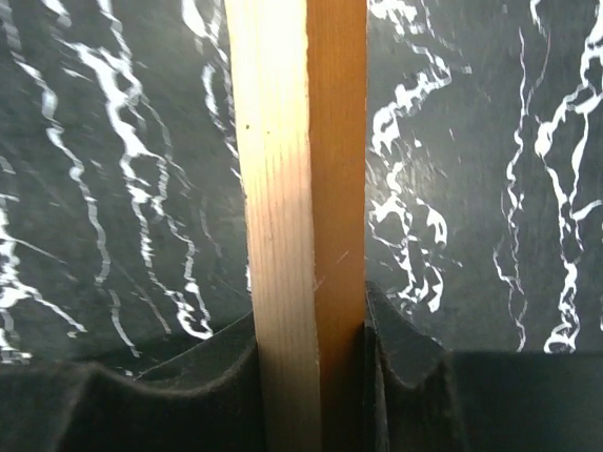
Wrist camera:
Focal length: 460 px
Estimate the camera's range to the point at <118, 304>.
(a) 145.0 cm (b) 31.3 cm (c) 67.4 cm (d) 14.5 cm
(b) 31.3 cm
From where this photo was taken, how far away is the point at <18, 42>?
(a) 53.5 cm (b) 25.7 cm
(b) 25.7 cm
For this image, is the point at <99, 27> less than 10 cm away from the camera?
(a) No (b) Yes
(a) No
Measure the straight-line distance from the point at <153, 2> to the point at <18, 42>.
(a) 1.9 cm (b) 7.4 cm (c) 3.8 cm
(b) 7.4 cm
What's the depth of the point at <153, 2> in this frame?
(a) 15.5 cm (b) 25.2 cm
(b) 25.2 cm
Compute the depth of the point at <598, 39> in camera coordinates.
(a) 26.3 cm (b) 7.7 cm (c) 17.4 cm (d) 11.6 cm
(a) 26.3 cm
